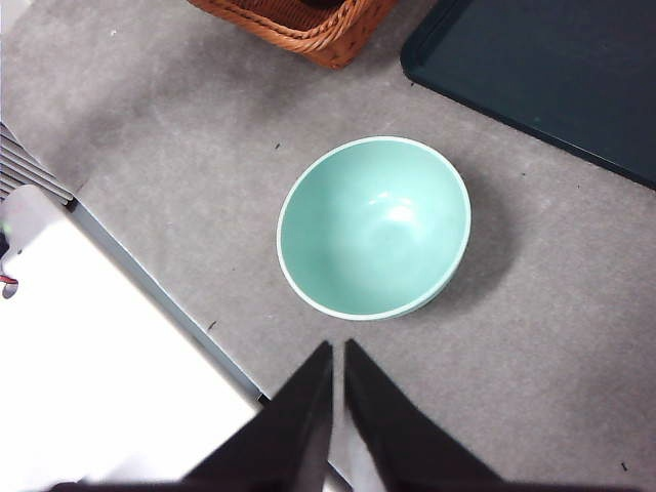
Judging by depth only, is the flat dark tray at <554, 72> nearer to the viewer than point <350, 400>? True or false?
False

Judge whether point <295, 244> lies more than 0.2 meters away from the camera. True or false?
True

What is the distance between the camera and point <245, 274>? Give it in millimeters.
About 358 millimeters

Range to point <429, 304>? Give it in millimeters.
About 304 millimeters

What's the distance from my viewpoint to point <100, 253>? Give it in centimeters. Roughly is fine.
About 41 centimeters

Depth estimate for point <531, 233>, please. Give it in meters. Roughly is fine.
About 0.30 meters

